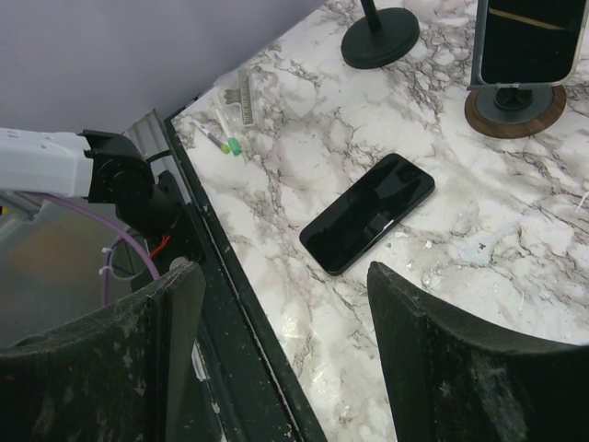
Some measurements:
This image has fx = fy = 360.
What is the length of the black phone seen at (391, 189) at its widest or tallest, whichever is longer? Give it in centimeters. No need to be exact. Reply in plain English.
At its longest, the black phone seen at (391, 189) measures roughly 15 cm.
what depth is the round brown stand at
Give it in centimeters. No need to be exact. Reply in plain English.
Relative to the camera, the round brown stand sits at a depth of 38 cm.
